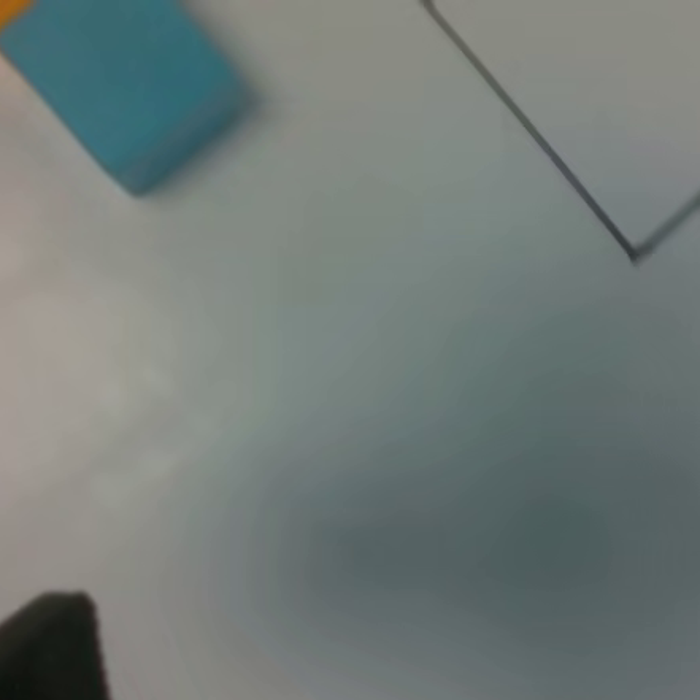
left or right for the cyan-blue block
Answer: Left, as far as I can tell.
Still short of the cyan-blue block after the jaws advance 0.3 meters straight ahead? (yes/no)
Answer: No
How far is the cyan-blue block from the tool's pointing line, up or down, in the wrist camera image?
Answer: Should be 0.051 meters up.
